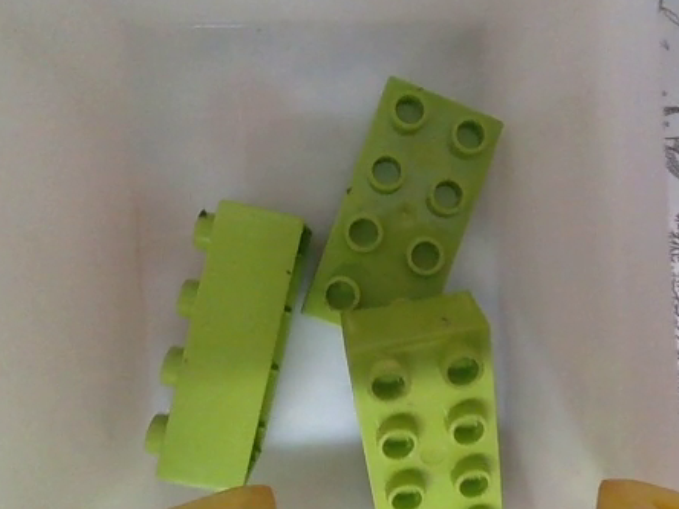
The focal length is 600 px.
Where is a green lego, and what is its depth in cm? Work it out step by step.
Pixel: (421, 370)
Edges: (363, 438), (496, 416)
Apparent size = sqrt((496 - 363)^2 + (438 - 416)^2) = 135 px
Physical size: about 3.1 cm
Distance = focal length * physical size / apparent size = 600 * 3.1 / 135 = 13.8 cm
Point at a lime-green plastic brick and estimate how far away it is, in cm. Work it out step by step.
Pixel: (207, 442)
Edges: (194, 485), (257, 208)
Apparent size = sqrt((257 - 194)^2 + (485 - 208)^2) = 284 px
Physical size: about 6.3 cm
Distance = focal length * physical size / apparent size = 600 * 6.3 / 284 = 13.3 cm
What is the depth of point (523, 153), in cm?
14.6
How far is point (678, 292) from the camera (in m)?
0.182
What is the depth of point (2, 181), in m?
0.096
